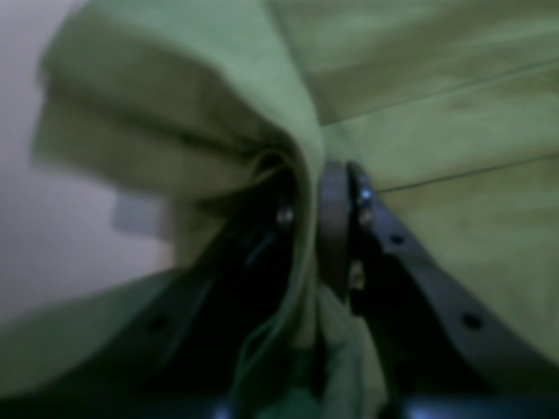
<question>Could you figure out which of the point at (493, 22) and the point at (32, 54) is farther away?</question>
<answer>The point at (32, 54)</answer>
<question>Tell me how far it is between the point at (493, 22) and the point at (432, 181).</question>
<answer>73 mm</answer>
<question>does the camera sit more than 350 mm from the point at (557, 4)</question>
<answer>No</answer>
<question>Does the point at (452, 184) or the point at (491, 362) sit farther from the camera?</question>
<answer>The point at (452, 184)</answer>
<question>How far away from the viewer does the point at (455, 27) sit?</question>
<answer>140 mm</answer>
